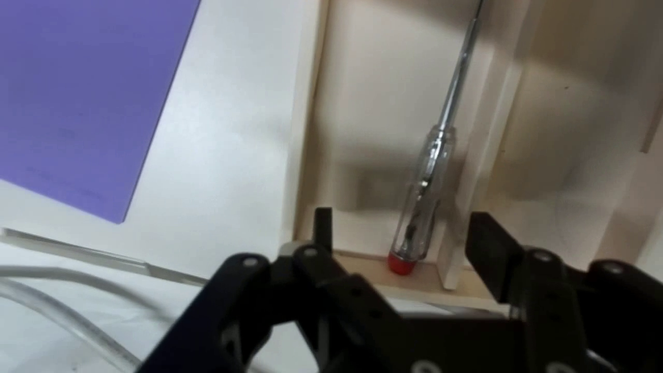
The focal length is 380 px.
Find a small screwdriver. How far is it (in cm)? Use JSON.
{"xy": [430, 176], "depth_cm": 20.0}
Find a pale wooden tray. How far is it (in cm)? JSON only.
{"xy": [300, 155], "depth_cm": 18.1}
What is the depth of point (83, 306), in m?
0.214
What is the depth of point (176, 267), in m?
0.217
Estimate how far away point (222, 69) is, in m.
0.180
